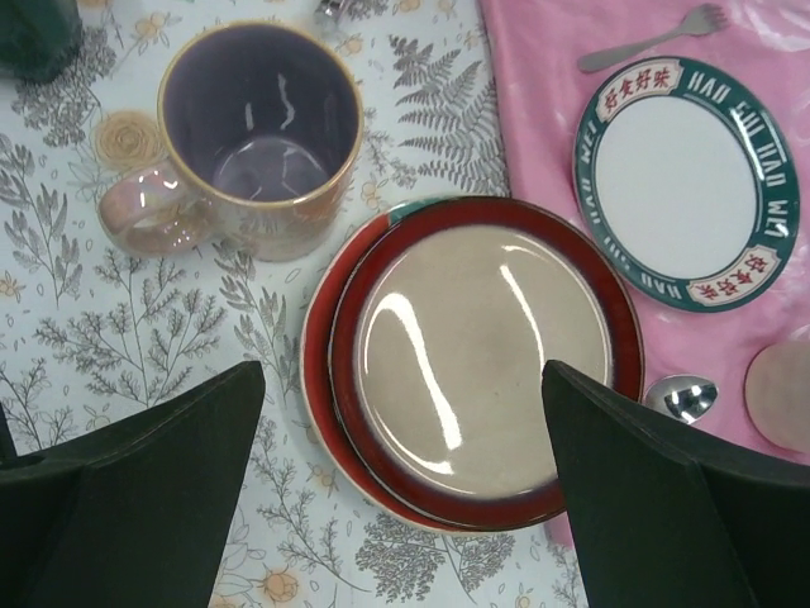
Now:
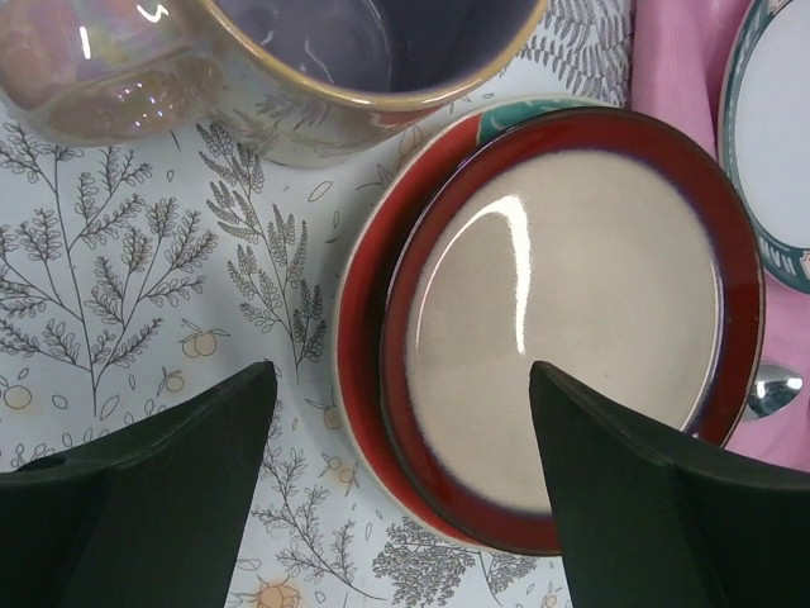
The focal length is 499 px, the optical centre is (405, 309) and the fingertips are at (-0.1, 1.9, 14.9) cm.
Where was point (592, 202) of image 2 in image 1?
[482, 260]
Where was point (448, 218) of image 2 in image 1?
[373, 280]
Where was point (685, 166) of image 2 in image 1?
[545, 227]
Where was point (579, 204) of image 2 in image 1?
[471, 263]
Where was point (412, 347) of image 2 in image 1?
[358, 372]
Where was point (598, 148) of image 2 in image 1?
[477, 223]
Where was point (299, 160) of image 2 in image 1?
[276, 256]
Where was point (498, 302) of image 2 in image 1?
[420, 335]
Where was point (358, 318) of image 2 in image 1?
[317, 353]
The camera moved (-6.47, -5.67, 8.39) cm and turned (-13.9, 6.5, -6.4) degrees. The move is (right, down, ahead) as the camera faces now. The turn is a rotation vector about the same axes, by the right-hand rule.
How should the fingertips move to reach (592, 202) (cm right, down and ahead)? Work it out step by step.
In image 1: (482, 260)
Lens distortion: small
Corrected for the turn = (482, 260) rotated by (13.9, -6.5, 6.4) degrees = (439, 140)
Disparity in x = 439 − 592 = -153 px
Pixels from centre = 439 − 405 = 34 px
Depth = (focal length × move right − pixels from centre × move ahead) ÷ disparity = (499 × (-6.47) − 34 × 8.39) ÷ (-153) = (-3228.53 − 285.26) ÷ (-153) = -3513.79 ÷ (-153) = 23.0 cm
Right of the camera = (x − centre x) × depth ÷ focal length = (592 − 405) × 23.0 ÷ 499 = 8.6 cm
Down from the camera = (y − centre y) × depth ÷ focal length = (202 − 309) × 23.0 ÷ 499 = -4.9 cm
From the fingertips = (right, down, depth) − fingertips = (8.6, -4.9, 23.0) − (-0.1, 1.9, 14.9) = (8.7, -6.8, 8.1) cm
If I closed now, would that point be between the fingertips? no
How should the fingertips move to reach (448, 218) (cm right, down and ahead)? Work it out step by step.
In image 1: (373, 280)
Lens distortion: small
Corrected for the turn = (373, 280) rotated by (13.9, -6.5, 6.4) degrees = (323, 146)
Disparity in x = 323 − 448 = -125 px
Pixels from centre = 323 − 405 = -82 px
Depth = (focal length × move right − pixels from centre × move ahead) ÷ disparity = (499 × (-6.47) − (-82) × 8.39) ÷ (-125) = (-3228.53 − (-687.98)) ÷ (-125) = -2540.55 ÷ (-125) = 20.3 cm
Right of the camera = (x − centre x) × depth ÷ focal length = (448 − 405) × 20.3 ÷ 499 = 1.7 cm
Down from the camera = (y − centre y) × depth ÷ focal length = (218 − 309) × 20.3 ÷ 499 = -3.7 cm
From the fingertips = (right, down, depth) − fingertips = (1.7, -3.7, 20.3) − (-0.1, 1.9, 14.9) = (1.8, -5.6, 5.4) cm
If I closed now, would that point be between the fingertips? no
